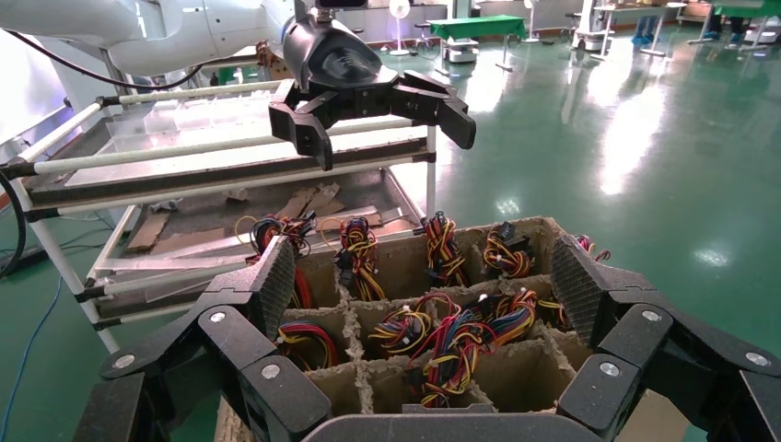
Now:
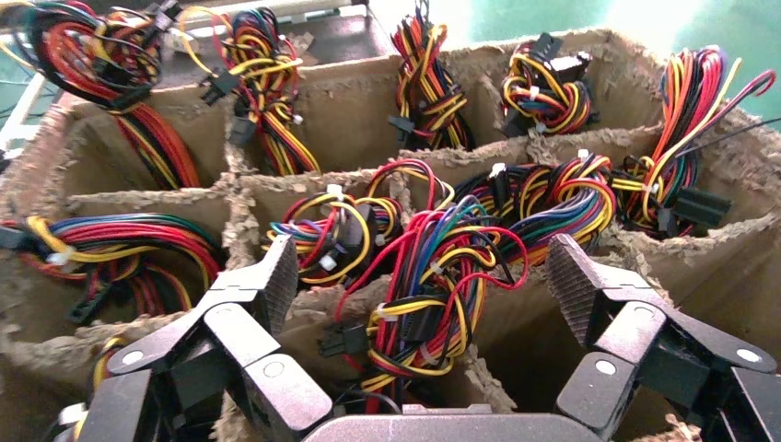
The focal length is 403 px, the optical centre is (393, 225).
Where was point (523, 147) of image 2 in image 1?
[496, 285]
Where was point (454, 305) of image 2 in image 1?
[463, 359]
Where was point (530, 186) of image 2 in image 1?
[500, 306]
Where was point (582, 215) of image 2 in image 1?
[519, 319]
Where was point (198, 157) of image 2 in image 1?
[312, 289]
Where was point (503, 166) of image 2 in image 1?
[485, 295]
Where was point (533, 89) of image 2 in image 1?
[498, 256]
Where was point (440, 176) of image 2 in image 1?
[453, 301]
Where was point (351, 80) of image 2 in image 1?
[401, 248]
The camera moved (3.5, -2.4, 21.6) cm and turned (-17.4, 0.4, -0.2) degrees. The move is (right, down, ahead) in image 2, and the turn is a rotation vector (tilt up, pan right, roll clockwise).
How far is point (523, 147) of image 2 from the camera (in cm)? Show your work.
Match in image 1: (496, 285)
Lens distortion: small
Without the rotation = (496, 285) rotated by (17.4, -0.4, 0.2) degrees = (493, 162)
Disparity in x = 493 − 523 = -30 px
Pixels from centre = 493 − 393 = 100 px
Depth = (focal length × move right − pixels from centre × move ahead) ÷ disparity = (403 × 3.5 − 100 × 21.6) ÷ (-30) = (1410.5 − 2160) ÷ (-30) = -749.5 ÷ (-30) = 25.0 cm
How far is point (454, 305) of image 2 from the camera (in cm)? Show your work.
Match in image 1: (463, 359)
Lens distortion: small
Without the rotation = (463, 359) rotated by (17.4, -0.4, 0.2) degrees = (456, 232)
Disparity in y = 232 − 305 = -73 px
Pixels from centre = 232 − 225 = 7 px
Depth = (focal length × move down − pixels from centre × move ahead) ÷ disparity = (403 × (-2.4) − 7 × 21.6) ÷ (-73) = (-967.2 − 151.2) ÷ (-73) = -1118.4 ÷ (-73) = 15.3 cm
